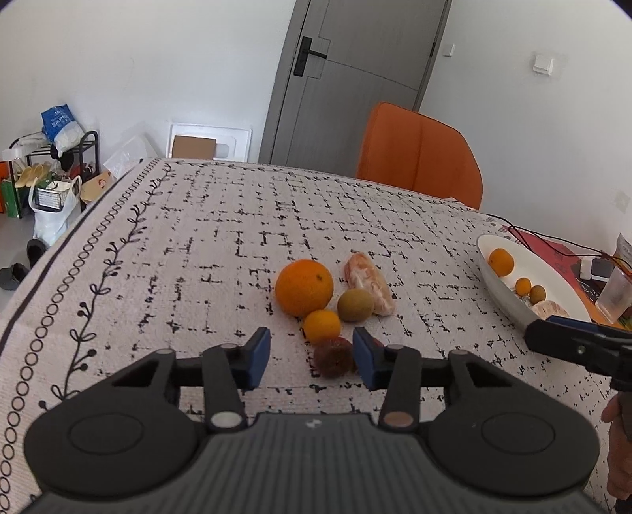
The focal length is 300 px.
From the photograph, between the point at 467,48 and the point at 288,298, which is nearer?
the point at 288,298

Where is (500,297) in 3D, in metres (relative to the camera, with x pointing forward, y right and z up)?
(0.268, 0.201, -0.036)

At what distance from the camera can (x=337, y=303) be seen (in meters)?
0.218

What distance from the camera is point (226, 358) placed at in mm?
90

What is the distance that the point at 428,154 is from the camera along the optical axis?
0.809 meters

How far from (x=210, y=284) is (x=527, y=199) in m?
1.172

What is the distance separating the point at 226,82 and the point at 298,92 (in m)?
0.395

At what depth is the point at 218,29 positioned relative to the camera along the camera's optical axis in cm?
110.5

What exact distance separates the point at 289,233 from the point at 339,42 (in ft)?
5.021

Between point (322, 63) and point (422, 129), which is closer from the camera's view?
point (422, 129)

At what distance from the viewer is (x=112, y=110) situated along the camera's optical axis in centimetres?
120.4

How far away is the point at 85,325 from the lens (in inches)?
5.82

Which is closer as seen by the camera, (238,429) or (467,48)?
(238,429)

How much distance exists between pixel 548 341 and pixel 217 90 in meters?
1.672

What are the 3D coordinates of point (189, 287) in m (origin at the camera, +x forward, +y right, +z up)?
(0.201, -0.090, -0.017)

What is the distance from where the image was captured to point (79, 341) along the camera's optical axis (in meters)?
0.137

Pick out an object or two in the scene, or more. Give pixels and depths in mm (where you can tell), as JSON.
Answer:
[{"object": "peeled pomelo wedge", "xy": [369, 283], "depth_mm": 235}, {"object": "orange chair", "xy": [420, 154], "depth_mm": 807}, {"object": "dark red spiky fruit", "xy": [334, 357], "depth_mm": 168}, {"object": "brown-green round fruit", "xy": [355, 304], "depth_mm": 212}, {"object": "clear cup", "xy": [615, 295]}]

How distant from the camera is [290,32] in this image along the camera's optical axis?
118.8cm
